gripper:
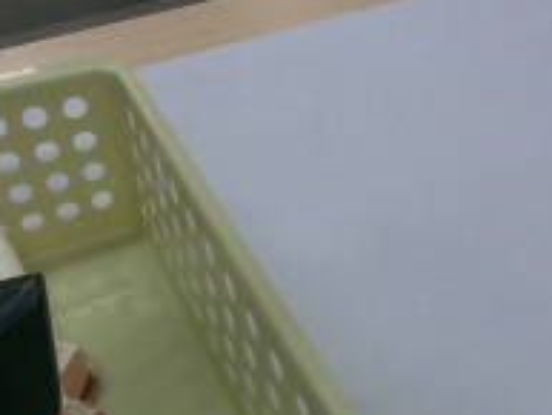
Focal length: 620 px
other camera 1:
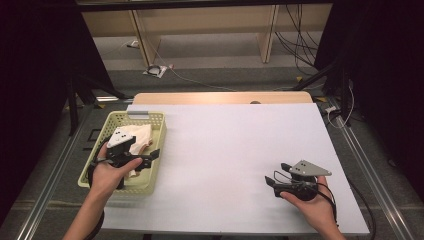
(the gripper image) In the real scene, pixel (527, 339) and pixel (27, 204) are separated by 21.4cm, point to point.
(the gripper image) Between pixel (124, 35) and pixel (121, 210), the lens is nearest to pixel (121, 210).
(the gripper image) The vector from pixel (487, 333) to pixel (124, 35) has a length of 33.7cm.
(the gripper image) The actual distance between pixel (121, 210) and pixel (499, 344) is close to 17.3cm.
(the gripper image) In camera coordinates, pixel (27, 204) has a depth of 26.1cm.
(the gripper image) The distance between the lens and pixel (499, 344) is 24.7cm.
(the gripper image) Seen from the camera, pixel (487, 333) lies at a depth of 25.1cm.
